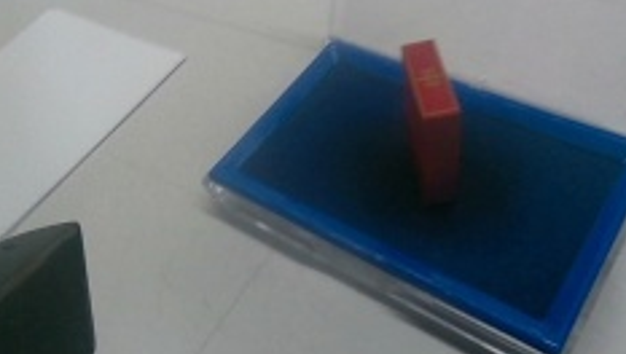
Input: Tell me the distance from the viewpoint to the red stamp near [431, 122].
Output: 16.4 centimeters
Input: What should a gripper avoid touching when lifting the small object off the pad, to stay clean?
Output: the dark pad surface
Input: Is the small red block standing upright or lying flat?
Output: standing upright
Input: Give me the depth of pixel [162, 253].
Output: 22.2 centimeters
Input: How far apart, point to point, are pixel [192, 323] and the red stamp near [431, 122]?
Output: 10.7 centimeters
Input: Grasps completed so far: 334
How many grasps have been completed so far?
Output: So far, 334 grasps have been completed.
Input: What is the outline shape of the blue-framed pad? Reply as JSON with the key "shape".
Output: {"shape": "rectangle"}
Input: So how far away from us is pixel [232, 304] in this picture?
Output: 20.3 centimeters
